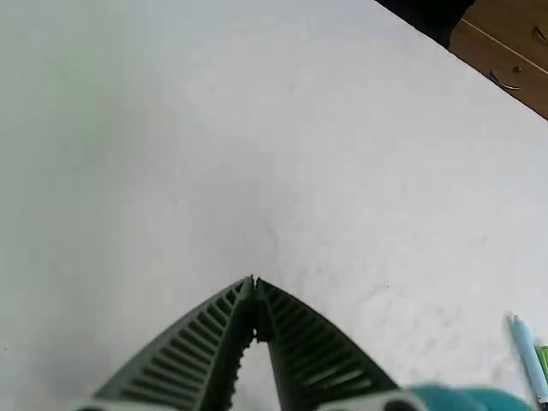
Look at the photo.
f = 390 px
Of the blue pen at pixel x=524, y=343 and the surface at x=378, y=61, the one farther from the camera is the surface at x=378, y=61.
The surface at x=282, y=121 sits 39.2 centimetres from the camera.
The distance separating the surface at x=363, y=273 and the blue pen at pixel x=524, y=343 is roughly 16.2 centimetres.
